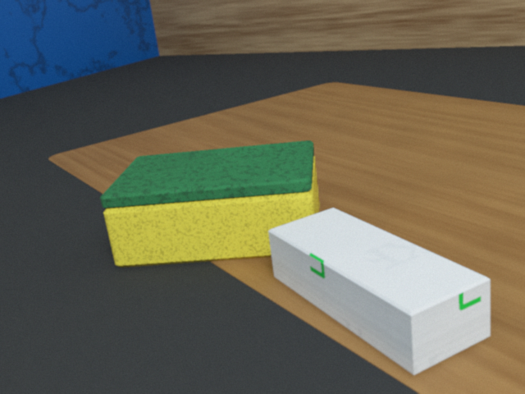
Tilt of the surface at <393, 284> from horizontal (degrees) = 0
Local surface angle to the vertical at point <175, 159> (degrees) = 90
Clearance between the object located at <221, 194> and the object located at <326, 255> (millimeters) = 6
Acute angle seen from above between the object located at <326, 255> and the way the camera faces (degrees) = 27
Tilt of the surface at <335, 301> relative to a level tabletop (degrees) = 90
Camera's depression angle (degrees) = 20
